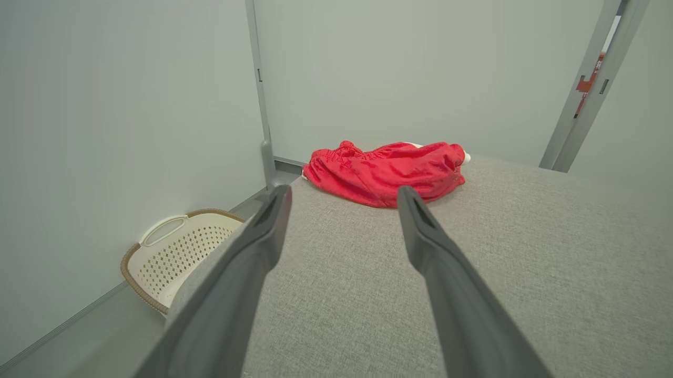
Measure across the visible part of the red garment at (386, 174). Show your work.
True size: about 23.1 cm
Edge pixels: (303, 173), (462, 175)
Size in pixels = sqrt((462 - 303)^2 + (175 - 173)^2) = 159 px
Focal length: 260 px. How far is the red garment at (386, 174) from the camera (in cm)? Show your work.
Depth = focal length * true size / size in pixels = 260 * 23.1 / 159 = 37.8 cm
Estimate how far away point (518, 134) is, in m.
0.716
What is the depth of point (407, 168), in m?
0.355
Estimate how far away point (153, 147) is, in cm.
55.0
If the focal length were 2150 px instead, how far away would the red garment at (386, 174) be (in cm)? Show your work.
Depth = focal length * true size / size in pixels = 2150 * 23.1 / 159 = 312.4 cm
